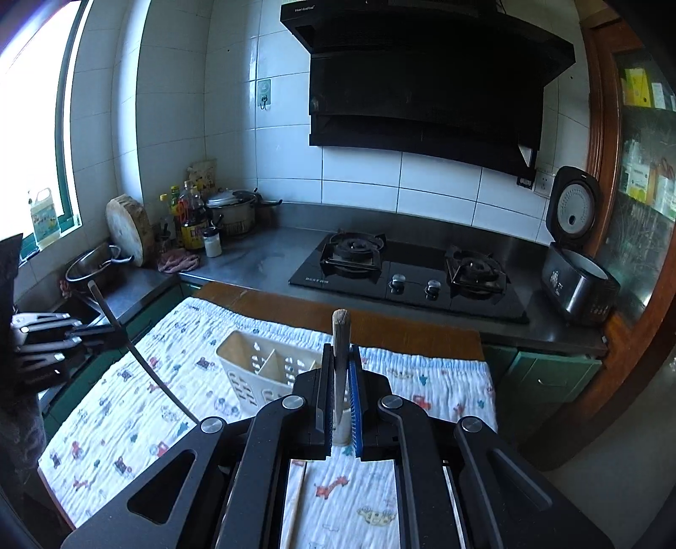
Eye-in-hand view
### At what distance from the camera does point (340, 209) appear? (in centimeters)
Depth: 108.6 centimeters.

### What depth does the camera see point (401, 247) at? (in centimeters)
102.9 centimeters from the camera.

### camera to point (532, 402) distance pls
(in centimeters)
Somewhere near 64.1 centimeters.

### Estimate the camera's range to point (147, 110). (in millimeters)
678 millimeters, roughly.

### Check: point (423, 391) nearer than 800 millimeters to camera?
Yes

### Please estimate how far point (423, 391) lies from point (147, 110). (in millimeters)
Around 1361 millimeters.

